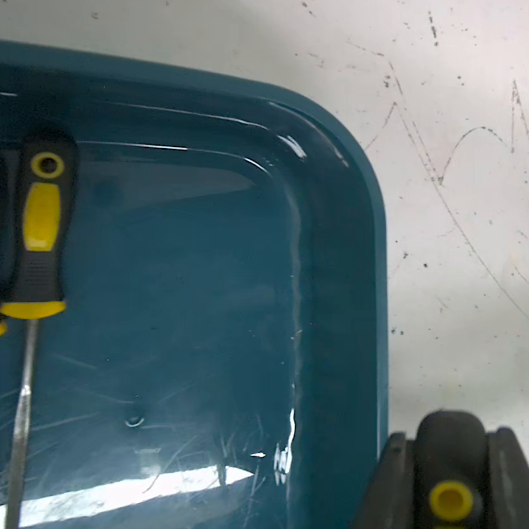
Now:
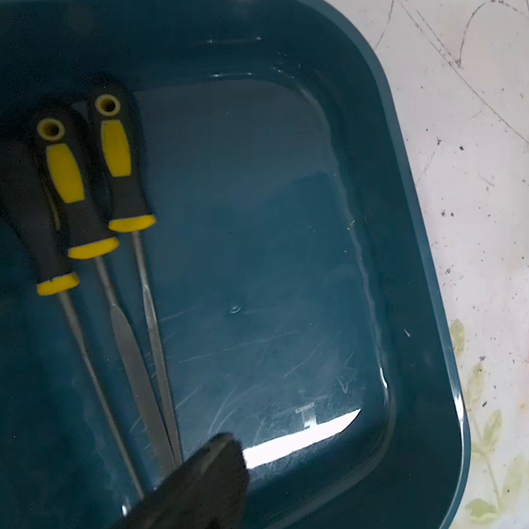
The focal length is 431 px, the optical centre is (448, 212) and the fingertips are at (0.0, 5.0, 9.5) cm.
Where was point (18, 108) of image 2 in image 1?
out of view
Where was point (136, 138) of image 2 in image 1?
[69, 205]
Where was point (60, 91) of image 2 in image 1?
out of view
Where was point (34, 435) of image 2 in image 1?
out of view
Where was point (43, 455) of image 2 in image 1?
out of view
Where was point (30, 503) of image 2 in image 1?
out of view
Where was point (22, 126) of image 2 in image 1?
out of view
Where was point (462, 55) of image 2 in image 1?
[445, 174]
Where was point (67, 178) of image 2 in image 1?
out of view
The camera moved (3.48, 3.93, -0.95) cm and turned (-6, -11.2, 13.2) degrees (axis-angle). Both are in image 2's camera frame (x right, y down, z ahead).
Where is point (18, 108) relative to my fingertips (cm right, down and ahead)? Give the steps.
Match in image 1: out of view, so can't triangulate
Estimated depth ~ 17.5 cm
Right of the camera ~ -17.5 cm
Down from the camera ~ -4.0 cm
Offset = (right, down, depth) - fingertips = (-17.5, -4.0, 17.5) - (0.0, 5.0, 9.5) = (-17.5, -9.0, 8.0) cm
Between the fingers? no
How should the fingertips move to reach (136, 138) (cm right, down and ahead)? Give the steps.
Match in image 1: (69, 205)
Lens distortion: small
Corrected for the turn = (69, 205) rotated by (6, 11.2, -13.2) degrees = (200, 230)
Shift in y = 230 - 138 = 92 px
Pixels from centre = 230 - 212 = 18 px
Depth = (focal length * move down - pixels from centre * move ahead) / shift = (431 * 3.93 - 18 * (-0.95)) / 92 = (1693.83 - (-17.1)) / 92 = 1710.93 / 92 = 18.6 cm
Right of the camera ~ -13.5 cm
Down from the camera ~ -3.0 cm
Offset = (right, down, depth) - fingertips = (-13.5, -3.0, 18.6) - (0.0, 5.0, 9.5) = (-13.5, -8.0, 9.1) cm
Between the fingers? no
